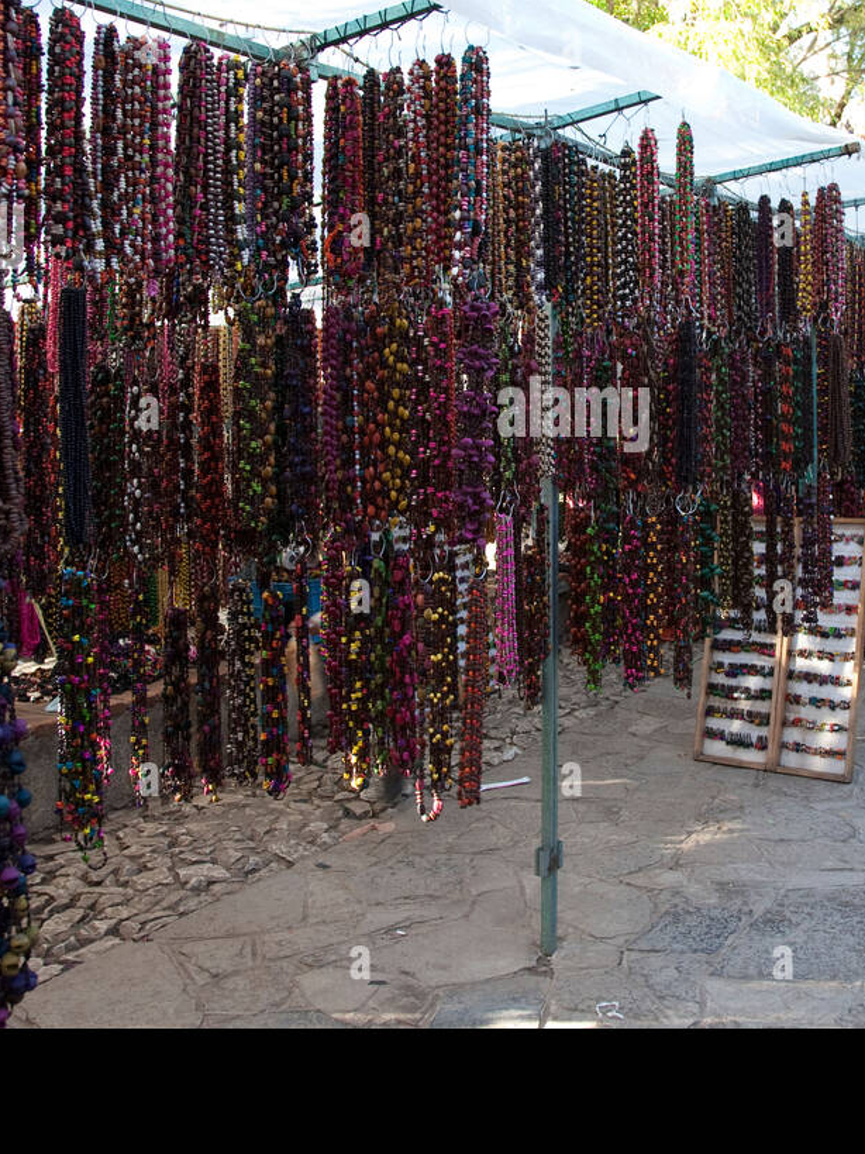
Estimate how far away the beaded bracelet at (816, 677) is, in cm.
548.8
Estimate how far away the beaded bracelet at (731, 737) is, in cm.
557.8
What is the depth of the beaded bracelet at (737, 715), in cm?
558.6
